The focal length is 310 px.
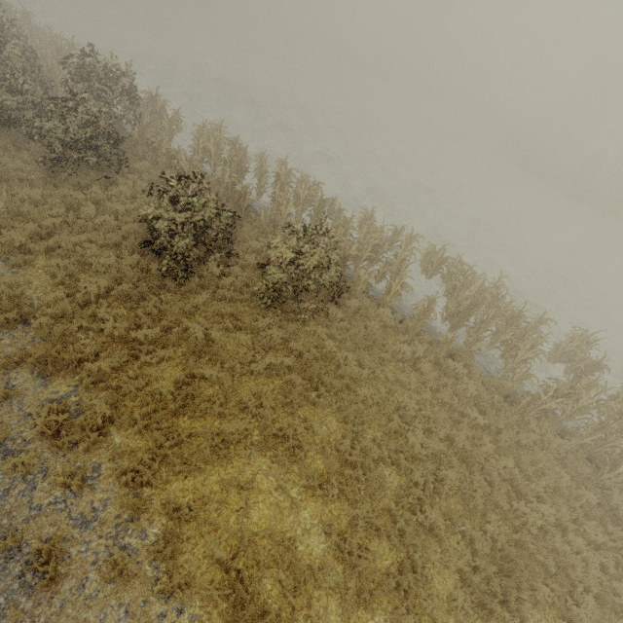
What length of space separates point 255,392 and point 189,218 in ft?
17.9

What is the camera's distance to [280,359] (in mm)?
8055

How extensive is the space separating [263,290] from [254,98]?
83.3 feet

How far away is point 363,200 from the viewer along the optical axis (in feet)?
60.3

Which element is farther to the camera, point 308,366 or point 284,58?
point 284,58

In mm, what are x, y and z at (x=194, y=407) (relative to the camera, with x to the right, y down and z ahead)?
(-2758, 2254, 7324)

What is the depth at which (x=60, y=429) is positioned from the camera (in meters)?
6.17

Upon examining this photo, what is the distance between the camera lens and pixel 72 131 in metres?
10.7

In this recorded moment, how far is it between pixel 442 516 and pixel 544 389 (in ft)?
17.4

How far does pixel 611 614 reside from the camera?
259 inches

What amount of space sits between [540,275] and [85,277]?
2127cm

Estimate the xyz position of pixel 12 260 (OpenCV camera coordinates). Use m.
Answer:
(-8.18, -1.40, 8.51)

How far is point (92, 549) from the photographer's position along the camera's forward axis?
16.8 ft

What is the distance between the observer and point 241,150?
14977 millimetres

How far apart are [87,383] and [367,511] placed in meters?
6.50

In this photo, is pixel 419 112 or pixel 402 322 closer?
pixel 402 322

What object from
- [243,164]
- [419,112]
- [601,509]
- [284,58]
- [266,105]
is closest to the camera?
[601,509]

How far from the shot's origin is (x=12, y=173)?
10883 millimetres

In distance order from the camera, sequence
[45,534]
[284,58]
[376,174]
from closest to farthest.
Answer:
[45,534]
[376,174]
[284,58]

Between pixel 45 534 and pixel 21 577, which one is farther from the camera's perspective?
pixel 45 534

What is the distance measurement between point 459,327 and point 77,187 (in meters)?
14.9

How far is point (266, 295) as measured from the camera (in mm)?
9227

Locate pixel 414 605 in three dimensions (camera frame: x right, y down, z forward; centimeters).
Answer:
(192, 551, 583)
